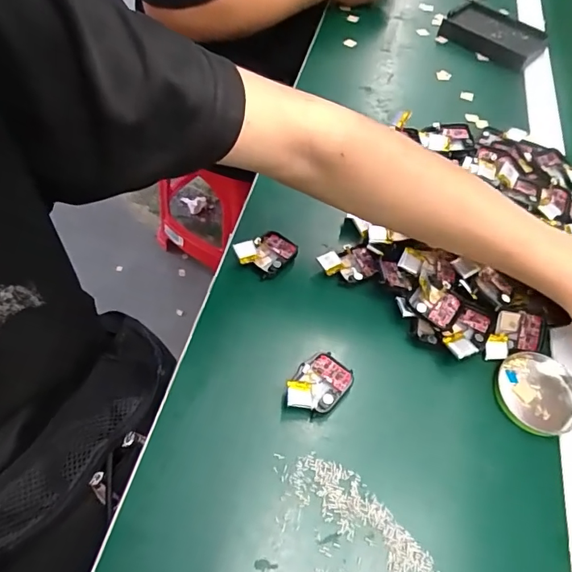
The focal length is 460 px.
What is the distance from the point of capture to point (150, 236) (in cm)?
131.1

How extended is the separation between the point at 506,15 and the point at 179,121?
0.66 m

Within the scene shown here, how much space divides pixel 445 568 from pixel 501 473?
3.11 inches

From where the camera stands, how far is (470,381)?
0.37 meters

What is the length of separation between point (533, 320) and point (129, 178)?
33.5 centimetres

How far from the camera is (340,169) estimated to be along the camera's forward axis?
32.3cm

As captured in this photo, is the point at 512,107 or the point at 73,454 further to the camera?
the point at 512,107

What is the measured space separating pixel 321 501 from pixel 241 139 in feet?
0.81

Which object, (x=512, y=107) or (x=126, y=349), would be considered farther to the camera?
(x=512, y=107)

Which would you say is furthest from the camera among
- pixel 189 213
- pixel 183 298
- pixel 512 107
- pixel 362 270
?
pixel 189 213

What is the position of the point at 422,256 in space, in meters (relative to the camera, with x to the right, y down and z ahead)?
(0.120, -0.026, 0.399)

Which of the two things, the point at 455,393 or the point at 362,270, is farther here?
the point at 362,270

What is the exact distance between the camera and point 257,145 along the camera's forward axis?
299mm

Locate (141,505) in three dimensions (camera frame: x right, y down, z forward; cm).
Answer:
(-9.6, 14.7, 30.5)

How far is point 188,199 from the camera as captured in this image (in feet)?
4.52

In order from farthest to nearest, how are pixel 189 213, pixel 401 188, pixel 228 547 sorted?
1. pixel 189 213
2. pixel 401 188
3. pixel 228 547

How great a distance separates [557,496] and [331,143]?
0.29 metres

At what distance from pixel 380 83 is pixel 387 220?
328mm

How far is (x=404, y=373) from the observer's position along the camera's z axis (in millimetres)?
368

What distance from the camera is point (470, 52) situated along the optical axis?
65.2cm

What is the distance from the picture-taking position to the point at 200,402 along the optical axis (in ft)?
1.11

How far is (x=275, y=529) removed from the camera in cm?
29.9

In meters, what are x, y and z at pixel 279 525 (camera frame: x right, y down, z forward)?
(-0.004, 0.158, 0.301)
